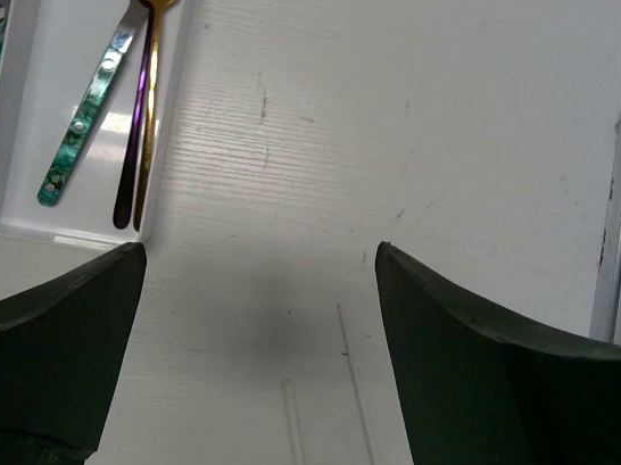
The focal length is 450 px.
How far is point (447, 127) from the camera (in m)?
0.330
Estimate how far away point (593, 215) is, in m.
0.342
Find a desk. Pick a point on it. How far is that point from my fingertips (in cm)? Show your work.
Where the fingertips would meet: pixel (258, 255), depth ~ 14.9 cm
Desk: pixel (425, 97), depth ~ 32.8 cm
Forward = object depth - fingertip depth = 32.8 - 14.9 = 17.9 cm
Right of the fingertips ~ 11.6 cm
Down from the fingertips ~ -9.7 cm
Total distance = sqrt(forward**2 + right**2 + down**2) = sqrt(17.9**2 + 11.6**2 + (-9.7)**2) = 23.4 cm
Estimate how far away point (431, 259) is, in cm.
33.0
